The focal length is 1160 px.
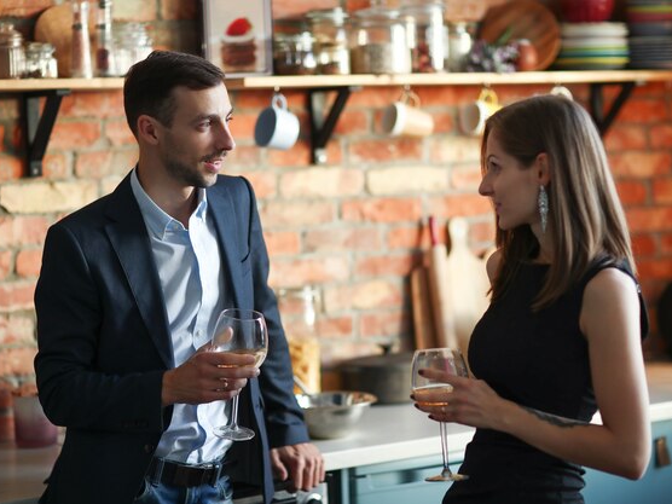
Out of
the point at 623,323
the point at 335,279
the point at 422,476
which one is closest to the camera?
the point at 623,323

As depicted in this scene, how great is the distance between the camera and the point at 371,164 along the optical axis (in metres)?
3.62

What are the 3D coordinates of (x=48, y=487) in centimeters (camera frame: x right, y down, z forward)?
(-61, 50, 246)

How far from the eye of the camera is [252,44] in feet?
10.6

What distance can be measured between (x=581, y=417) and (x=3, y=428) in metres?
1.75

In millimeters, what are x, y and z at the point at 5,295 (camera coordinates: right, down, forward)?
(-893, 118, 3124)

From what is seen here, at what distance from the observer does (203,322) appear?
7.96ft

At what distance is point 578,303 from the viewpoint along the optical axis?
1.97m

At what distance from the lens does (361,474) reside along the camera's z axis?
2.90 metres

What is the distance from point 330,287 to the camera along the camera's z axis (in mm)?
3578

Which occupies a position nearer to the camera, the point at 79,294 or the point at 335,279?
the point at 79,294

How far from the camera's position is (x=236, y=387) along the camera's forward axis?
85.0 inches

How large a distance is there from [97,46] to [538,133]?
1491 millimetres

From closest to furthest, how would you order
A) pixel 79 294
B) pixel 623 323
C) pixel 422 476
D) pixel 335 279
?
1. pixel 623 323
2. pixel 79 294
3. pixel 422 476
4. pixel 335 279

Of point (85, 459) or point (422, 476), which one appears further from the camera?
point (422, 476)

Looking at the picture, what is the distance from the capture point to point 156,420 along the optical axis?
226 centimetres

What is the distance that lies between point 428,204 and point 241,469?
143 cm

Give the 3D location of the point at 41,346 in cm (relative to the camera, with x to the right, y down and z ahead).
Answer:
(-60, 19, 235)

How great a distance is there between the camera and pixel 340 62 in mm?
3342

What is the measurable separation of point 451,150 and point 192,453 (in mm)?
1675

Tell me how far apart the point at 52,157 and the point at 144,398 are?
3.75ft

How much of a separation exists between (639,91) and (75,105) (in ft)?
6.45

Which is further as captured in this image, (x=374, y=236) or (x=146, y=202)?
(x=374, y=236)
